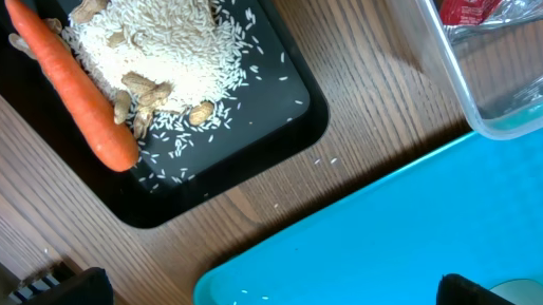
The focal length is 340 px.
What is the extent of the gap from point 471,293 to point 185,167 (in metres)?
0.250

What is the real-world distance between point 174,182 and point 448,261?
0.274 meters

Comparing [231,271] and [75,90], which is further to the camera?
[231,271]

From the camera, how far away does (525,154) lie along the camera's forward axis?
28.4 cm

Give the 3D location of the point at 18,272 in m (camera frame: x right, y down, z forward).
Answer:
(-0.263, 0.125, 0.351)

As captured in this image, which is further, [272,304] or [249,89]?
[272,304]

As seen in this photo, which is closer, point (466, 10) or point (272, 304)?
point (466, 10)

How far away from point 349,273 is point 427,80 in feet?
0.649

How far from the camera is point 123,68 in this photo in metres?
0.253

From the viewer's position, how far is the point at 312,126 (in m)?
0.266

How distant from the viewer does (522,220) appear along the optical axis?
1.018ft

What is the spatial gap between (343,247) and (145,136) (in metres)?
0.208

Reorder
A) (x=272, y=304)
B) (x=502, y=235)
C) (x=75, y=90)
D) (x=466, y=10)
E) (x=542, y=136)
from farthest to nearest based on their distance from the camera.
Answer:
(x=272, y=304) → (x=502, y=235) → (x=542, y=136) → (x=75, y=90) → (x=466, y=10)

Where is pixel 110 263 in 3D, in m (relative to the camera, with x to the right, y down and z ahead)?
(-0.164, 0.113, 0.345)

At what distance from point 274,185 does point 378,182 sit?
8.9cm

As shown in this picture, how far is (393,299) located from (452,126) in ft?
0.632

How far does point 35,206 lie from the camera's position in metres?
0.318

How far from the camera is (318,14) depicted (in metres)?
0.247

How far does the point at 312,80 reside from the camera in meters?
0.254

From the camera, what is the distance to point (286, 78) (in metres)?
0.263

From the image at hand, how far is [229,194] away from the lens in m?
0.309

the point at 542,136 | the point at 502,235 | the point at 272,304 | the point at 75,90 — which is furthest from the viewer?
the point at 272,304

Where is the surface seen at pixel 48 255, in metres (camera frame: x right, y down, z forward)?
(-0.226, 0.105, 0.342)
